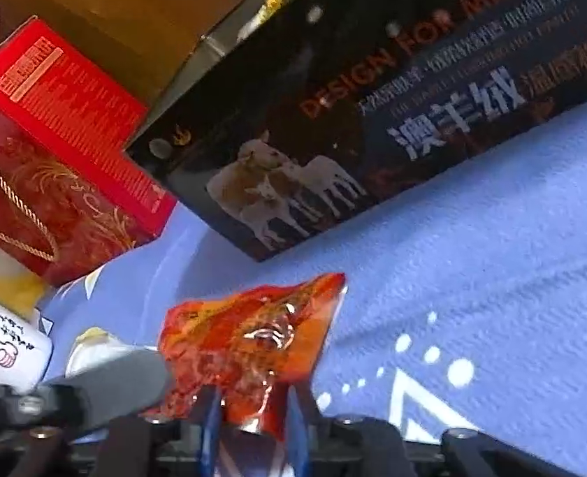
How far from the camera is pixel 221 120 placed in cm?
18.6

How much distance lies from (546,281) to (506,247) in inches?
0.74

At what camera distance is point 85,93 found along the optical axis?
0.37 metres

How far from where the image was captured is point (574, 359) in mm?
102

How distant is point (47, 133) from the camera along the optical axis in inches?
13.23

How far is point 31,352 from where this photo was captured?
39.5 cm

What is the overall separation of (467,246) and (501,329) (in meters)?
0.03

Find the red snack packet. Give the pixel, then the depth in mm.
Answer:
[249, 360], 180 mm

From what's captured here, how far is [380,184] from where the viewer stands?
192 millimetres

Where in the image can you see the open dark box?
(406, 105)

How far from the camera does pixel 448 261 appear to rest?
0.15 meters

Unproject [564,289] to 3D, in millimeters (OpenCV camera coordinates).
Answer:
(67, 11, 115)

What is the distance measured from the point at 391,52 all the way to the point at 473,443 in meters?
0.12

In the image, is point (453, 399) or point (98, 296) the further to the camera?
point (98, 296)

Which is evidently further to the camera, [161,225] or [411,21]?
[161,225]

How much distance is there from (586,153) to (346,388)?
100 mm

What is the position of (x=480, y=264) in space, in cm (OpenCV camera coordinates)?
(5.3, 0.7, 14.1)

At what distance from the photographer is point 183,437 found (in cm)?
9.5

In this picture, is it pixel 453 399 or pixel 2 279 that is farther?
pixel 2 279

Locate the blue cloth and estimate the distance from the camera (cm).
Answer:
(581, 300), 10.9 cm
